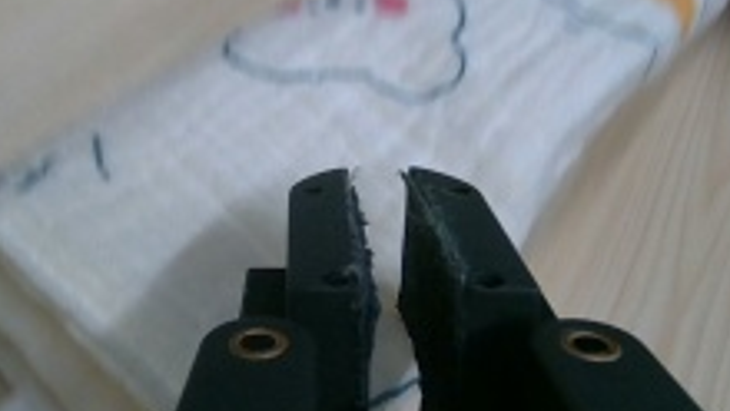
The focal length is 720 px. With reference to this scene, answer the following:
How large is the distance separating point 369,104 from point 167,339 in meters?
0.071

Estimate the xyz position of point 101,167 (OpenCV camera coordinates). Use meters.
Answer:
(-0.038, -0.006, 0.102)

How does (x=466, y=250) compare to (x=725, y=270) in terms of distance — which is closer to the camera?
(x=466, y=250)

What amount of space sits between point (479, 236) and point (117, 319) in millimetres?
46

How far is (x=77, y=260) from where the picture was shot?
9.1 centimetres

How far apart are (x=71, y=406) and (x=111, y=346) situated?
1.0cm

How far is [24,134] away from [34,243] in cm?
4.8

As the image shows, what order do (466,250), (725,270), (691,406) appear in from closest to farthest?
(691,406)
(466,250)
(725,270)

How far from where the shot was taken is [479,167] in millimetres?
146

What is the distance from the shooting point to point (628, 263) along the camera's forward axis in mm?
187

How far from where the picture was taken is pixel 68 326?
0.286 ft

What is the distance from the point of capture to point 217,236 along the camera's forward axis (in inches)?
4.07

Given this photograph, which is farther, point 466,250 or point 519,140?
point 519,140

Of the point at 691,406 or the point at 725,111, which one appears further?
the point at 725,111

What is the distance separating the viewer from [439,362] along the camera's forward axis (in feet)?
0.274

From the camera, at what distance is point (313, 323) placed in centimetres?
7.7

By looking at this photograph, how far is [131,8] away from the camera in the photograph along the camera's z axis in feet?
0.511

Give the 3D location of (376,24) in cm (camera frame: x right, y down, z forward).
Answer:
(0.2, -4.1, 16.3)

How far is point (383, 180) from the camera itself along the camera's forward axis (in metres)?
0.133

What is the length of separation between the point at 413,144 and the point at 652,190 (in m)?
0.096

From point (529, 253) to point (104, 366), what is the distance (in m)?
0.111

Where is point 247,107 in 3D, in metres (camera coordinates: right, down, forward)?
(-0.022, -0.018, 0.129)

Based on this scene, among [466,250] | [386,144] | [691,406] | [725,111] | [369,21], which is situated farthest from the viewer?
[725,111]
